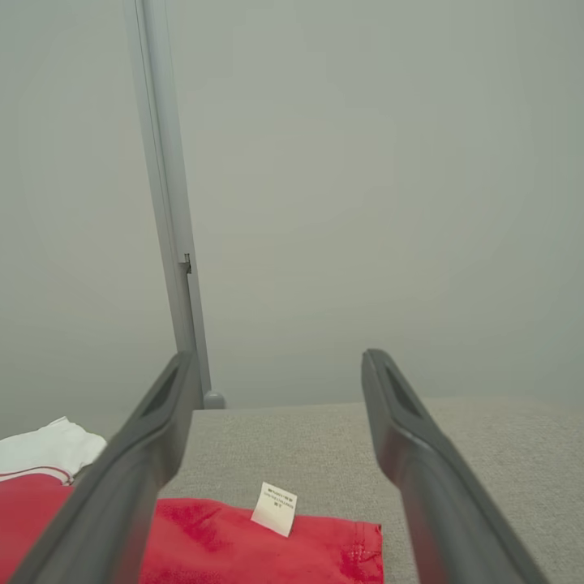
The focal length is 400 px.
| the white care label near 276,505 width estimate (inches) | 1.0 |
